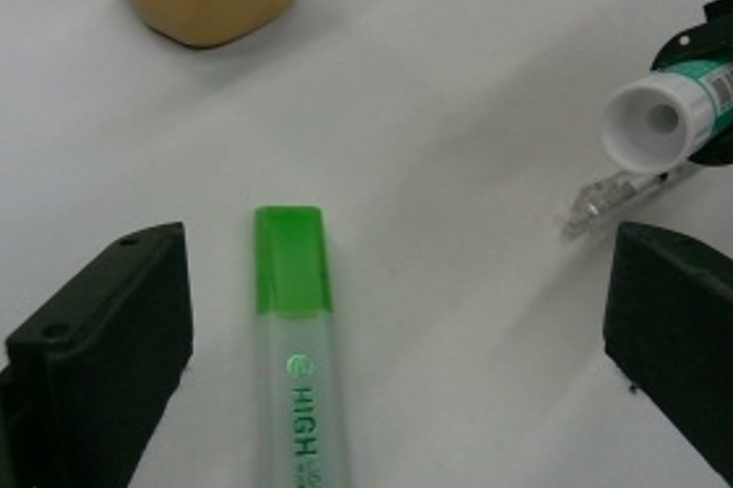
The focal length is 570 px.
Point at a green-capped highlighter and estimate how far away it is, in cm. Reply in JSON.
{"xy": [298, 343], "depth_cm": 16.9}
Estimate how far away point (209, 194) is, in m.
0.207
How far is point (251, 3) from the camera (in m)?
0.236
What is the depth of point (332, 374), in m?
0.169
